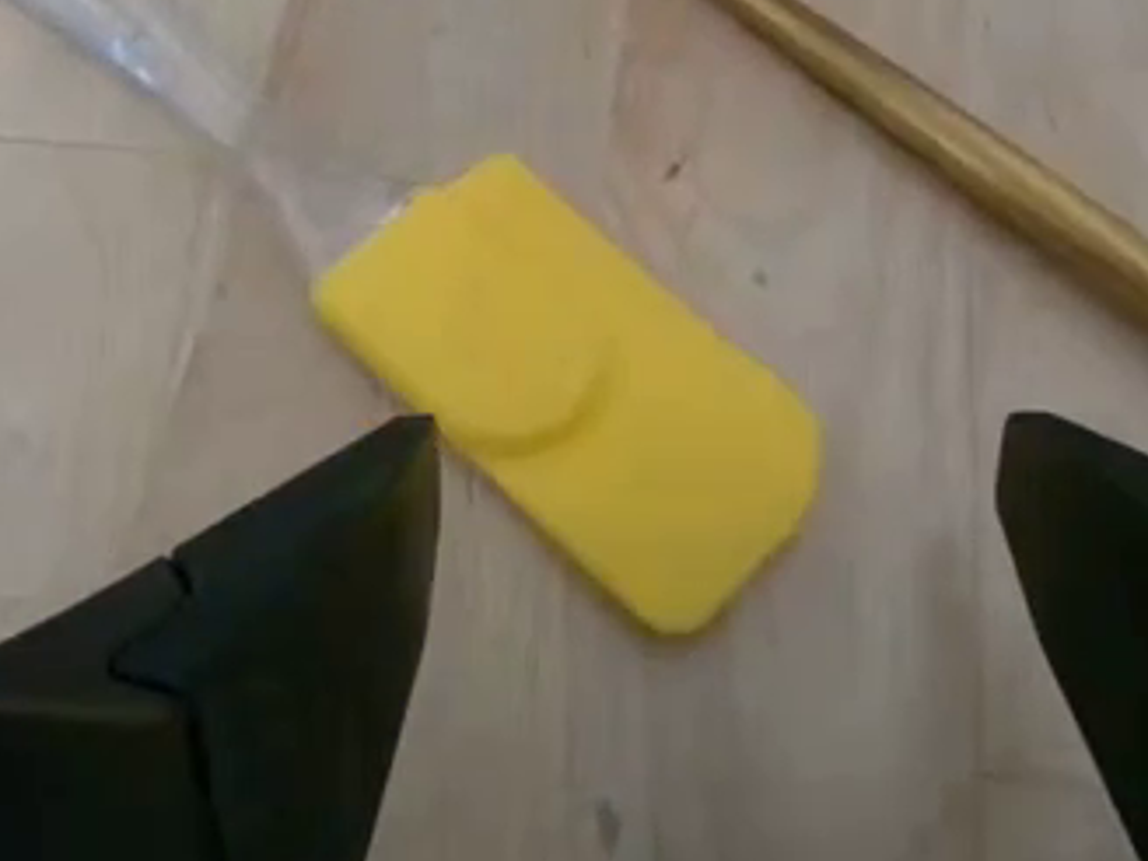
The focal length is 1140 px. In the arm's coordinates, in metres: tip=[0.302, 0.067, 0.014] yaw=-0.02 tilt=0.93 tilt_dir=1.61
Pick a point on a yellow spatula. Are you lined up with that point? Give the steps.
Yellow spatula: pixel (575, 435)
Where the gripper would land, going straight down: (714, 508)
Gap right in the image ≈ -0.014 m
Gap up in the image ≈ 0.008 m
Image right, in the arm's axes = (cos(yaw), sin(yaw)) = (cos(-0.02), sin(-0.02)) = (1.000, -0.020)
Image up, in the arm's axes = (-sin(yaw), cos(yaw)) = (0.020, 1.000)
Move = gap right × image right + gap up × image up = -0.014 × (1.000, -0.020) + 0.008 × (0.020, 1.000) = (-0.014, 0.008) m
Target = tip + move = (0.302, 0.067) + (-0.014, 0.008) = (0.288, 0.075) m
Length of the move = √((-0.014)² + 0.008²) = 0.016 m
Lined up (within 0.02 m)? 0.016 < 0.02, so yes
